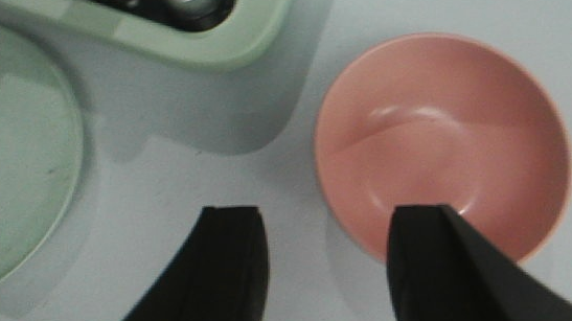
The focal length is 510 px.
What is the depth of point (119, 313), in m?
0.311
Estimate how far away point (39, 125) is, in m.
0.336
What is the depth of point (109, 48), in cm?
35.7
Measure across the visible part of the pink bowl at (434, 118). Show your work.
True size: about 13.3 cm
Edges: (315, 146), (568, 146)
Size in the image = 568 - 315 = 253 px
